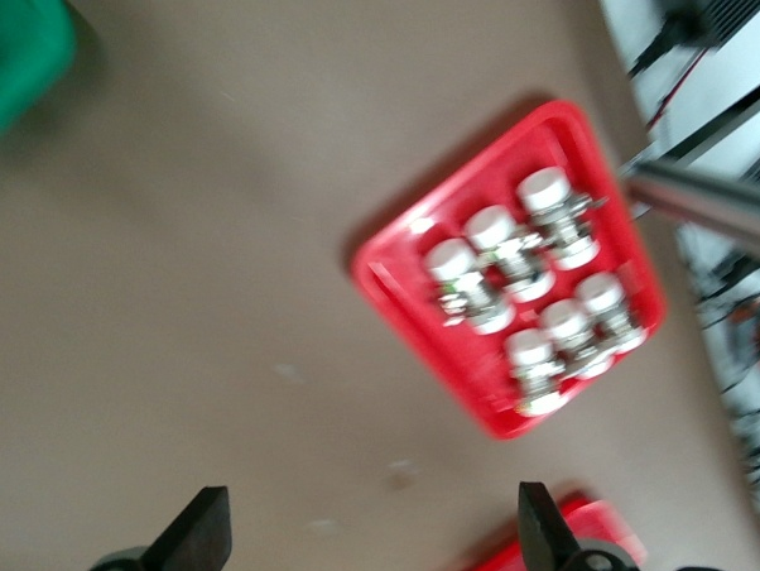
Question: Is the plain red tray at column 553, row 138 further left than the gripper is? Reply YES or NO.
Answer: NO

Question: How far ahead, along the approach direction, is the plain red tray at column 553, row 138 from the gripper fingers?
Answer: roughly 32.6 cm

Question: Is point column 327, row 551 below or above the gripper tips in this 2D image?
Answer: below

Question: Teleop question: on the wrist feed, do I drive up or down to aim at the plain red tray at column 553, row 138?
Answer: up

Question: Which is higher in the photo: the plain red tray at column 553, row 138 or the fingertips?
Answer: the plain red tray at column 553, row 138

